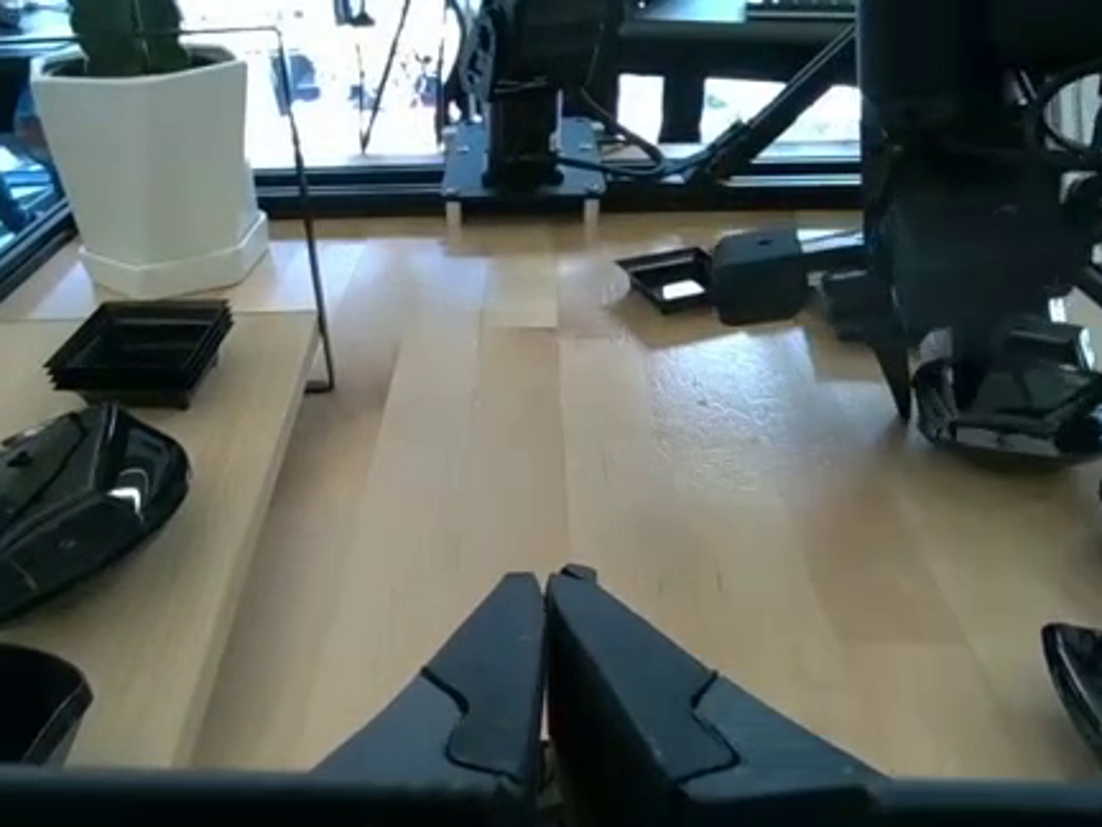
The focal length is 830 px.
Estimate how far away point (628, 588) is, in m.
0.33
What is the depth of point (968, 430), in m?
0.38
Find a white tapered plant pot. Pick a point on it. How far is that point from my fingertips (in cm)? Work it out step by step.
Where the fingertips would meet: pixel (530, 612), depth: about 11.0 cm
White tapered plant pot: pixel (144, 131), depth: about 49.5 cm
Ahead = object depth - fingertip depth = 49.5 - 11.0 = 38.5 cm
Right of the fingertips: about -19.7 cm
Down from the fingertips: about -22.2 cm
Distance = sqrt(ahead^2 + right^2 + down^2) = sqrt(38.5^2 + (-19.7)^2 + (-22.2)^2) = 48.6 cm
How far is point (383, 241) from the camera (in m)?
0.64
